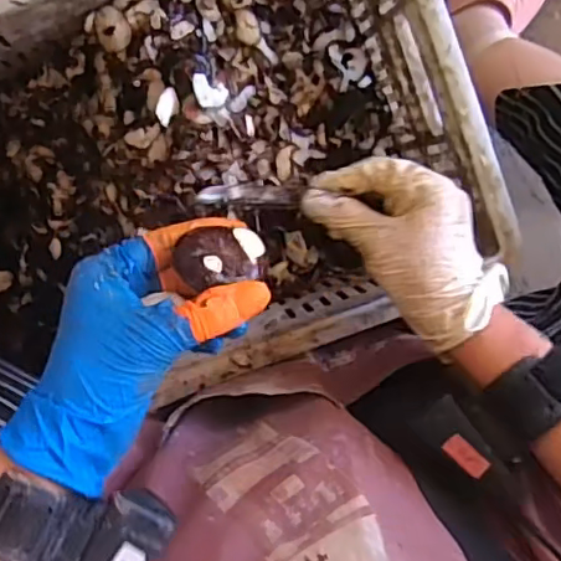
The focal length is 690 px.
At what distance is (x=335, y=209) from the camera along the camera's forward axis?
435 millimetres

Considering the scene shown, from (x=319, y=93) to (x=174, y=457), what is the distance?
1.095ft

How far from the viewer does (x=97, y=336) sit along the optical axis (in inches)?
12.52

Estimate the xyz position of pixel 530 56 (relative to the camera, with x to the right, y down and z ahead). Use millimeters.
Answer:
(218, -199, 635)

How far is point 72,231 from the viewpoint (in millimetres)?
629

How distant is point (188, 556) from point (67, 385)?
116mm

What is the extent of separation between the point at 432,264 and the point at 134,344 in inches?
7.07

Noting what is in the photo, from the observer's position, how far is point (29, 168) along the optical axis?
0.62 metres

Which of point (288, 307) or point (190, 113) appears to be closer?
point (190, 113)

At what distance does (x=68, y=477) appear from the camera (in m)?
0.31

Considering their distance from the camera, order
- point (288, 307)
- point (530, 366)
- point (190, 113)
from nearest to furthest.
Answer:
point (530, 366), point (190, 113), point (288, 307)

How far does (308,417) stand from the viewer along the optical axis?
1.462ft

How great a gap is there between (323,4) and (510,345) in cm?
36.5

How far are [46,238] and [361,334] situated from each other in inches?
12.27

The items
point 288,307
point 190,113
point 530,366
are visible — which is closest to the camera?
point 530,366

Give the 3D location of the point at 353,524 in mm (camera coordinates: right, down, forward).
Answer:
(35, 121, 356)

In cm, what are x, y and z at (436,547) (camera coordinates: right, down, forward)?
(7.8, 13.6, 37.0)

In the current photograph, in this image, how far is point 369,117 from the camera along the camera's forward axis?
0.62 metres

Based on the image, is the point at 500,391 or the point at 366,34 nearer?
the point at 500,391

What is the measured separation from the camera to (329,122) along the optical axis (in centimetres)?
60.4

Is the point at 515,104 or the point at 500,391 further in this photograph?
the point at 515,104

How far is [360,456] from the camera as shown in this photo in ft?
1.35

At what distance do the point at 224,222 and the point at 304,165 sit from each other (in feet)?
0.81
